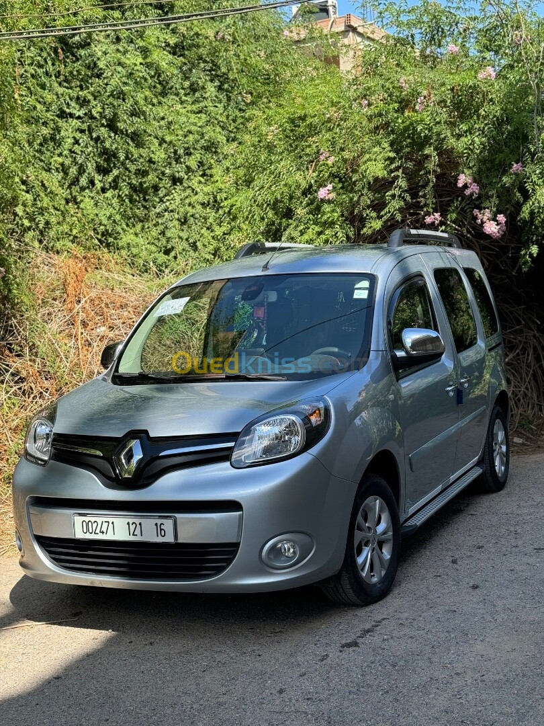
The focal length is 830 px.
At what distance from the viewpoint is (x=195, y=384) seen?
4.52 m

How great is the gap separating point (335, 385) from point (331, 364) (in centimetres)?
34

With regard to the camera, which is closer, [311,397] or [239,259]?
[311,397]

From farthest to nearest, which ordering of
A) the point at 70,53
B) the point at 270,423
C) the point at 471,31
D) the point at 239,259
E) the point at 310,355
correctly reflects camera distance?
the point at 70,53
the point at 471,31
the point at 239,259
the point at 310,355
the point at 270,423

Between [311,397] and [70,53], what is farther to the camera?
[70,53]

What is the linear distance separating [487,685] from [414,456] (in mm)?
1609

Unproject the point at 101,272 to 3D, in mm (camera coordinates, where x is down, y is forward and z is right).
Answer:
(-1033, 9484, -1947)

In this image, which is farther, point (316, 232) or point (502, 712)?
point (316, 232)

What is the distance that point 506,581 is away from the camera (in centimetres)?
461

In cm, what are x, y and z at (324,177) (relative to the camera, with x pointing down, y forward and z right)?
(-195, 875, 55)

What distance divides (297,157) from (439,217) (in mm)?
1681

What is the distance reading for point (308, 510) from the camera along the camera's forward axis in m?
3.80

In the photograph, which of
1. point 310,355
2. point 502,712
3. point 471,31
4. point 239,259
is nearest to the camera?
point 502,712

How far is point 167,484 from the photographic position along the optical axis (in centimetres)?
380

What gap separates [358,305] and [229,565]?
177 cm

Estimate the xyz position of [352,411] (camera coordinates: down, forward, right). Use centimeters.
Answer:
(24, 412, 40)

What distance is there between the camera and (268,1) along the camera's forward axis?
14.8 m

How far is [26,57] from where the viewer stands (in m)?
10.5

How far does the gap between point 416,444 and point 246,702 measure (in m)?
1.96

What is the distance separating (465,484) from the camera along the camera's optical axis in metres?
5.78

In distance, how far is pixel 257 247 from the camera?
6.22 m

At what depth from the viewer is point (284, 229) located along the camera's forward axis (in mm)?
9109

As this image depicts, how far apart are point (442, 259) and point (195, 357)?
7.05 feet
